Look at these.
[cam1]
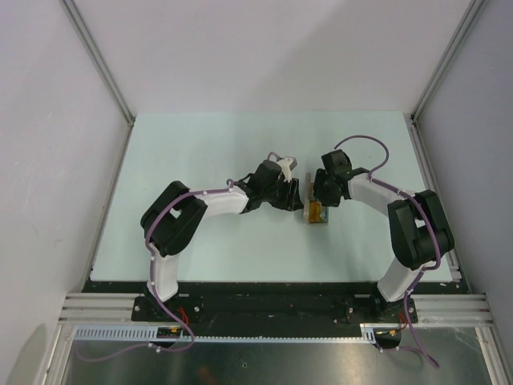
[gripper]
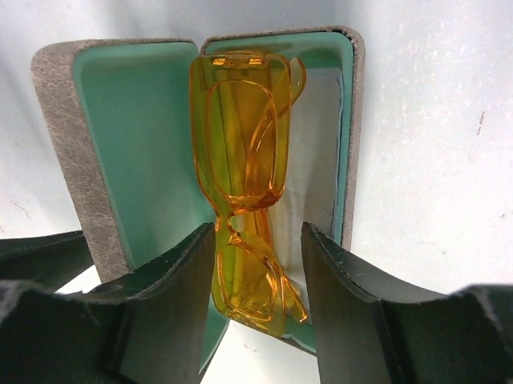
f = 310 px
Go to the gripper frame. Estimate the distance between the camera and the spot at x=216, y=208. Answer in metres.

It's 0.153 metres away.

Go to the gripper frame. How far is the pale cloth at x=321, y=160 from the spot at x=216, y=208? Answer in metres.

Best guess: 0.055 metres.

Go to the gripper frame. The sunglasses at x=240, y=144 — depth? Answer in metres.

Somewhere near 0.137 metres.

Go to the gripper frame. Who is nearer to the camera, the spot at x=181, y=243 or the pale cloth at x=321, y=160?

The spot at x=181, y=243 is nearer.

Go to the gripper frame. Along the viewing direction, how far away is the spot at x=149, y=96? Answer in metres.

0.112 metres, roughly.

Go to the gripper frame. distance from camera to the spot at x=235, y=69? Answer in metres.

Roughly 0.122 metres.

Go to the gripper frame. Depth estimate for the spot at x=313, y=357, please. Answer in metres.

It's about 0.218 metres away.

